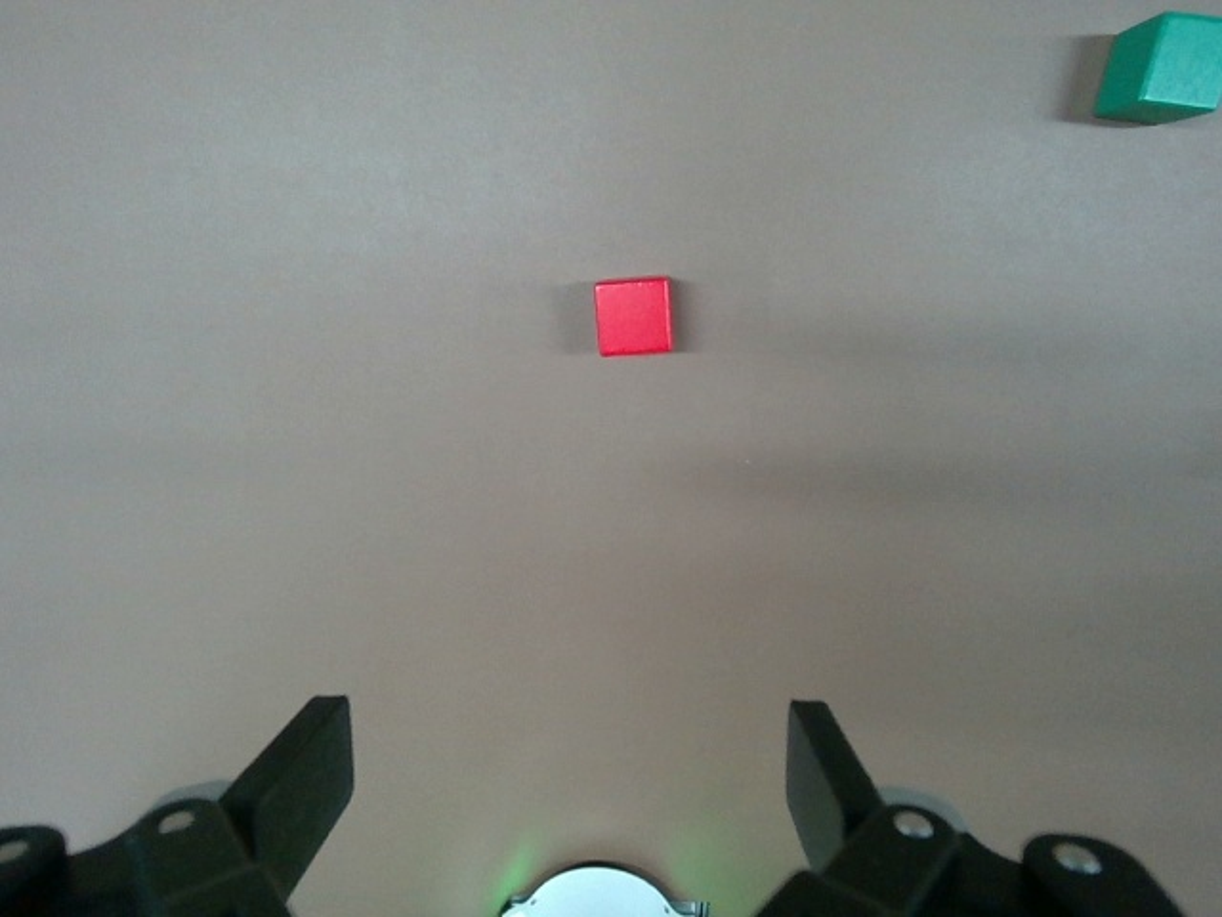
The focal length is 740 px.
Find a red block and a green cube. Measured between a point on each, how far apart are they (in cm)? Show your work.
Red block: pixel (631, 306), depth ~ 49.6 cm
Green cube: pixel (1165, 65), depth ~ 44.2 cm
Offset in the image plane ~ 34.7 cm
Depth offset = 49.6 - 44.2 = 5.4 cm
Total distance = sqrt(offset in the image plane**2 + depth offset**2) = sqrt(34.7**2 + 5.4**2) = 35.1 cm
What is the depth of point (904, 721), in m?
0.636
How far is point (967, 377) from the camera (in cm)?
55.0
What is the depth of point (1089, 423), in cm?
55.6
